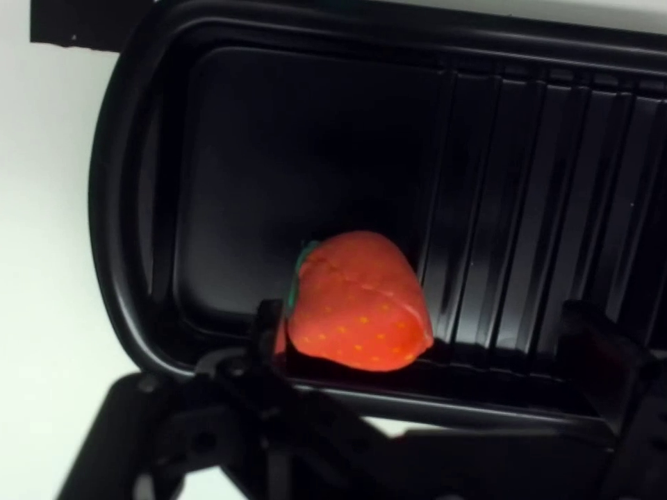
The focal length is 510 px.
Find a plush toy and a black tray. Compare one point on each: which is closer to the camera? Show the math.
Plush toy: at (357, 307), depth ≈ 17.2 cm
Black tray: at (539, 146), depth ≈ 20.7 cm
Depths: 17.2 < 20.7
Closer to the camera: plush toy
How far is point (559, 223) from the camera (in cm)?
21.3
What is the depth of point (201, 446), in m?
0.11
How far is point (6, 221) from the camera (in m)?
0.22
